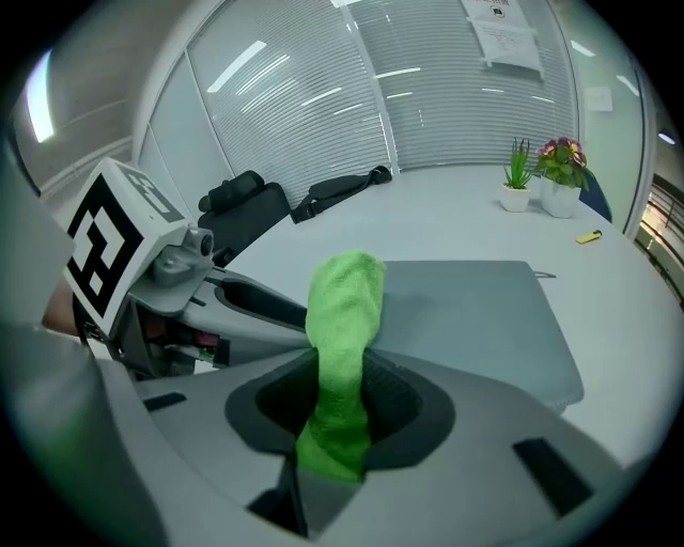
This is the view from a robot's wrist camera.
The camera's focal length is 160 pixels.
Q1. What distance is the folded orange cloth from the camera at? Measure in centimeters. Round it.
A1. This image doesn't seem to have a folded orange cloth in it.

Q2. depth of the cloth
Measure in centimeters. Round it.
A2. 10 centimeters

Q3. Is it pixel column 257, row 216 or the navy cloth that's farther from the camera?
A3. This photo doesn't show any navy cloth.

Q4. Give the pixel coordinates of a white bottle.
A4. I'd need a view that shows the white bottle, and this one doesn't.

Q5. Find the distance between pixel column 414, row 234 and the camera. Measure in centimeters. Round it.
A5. 24 centimeters

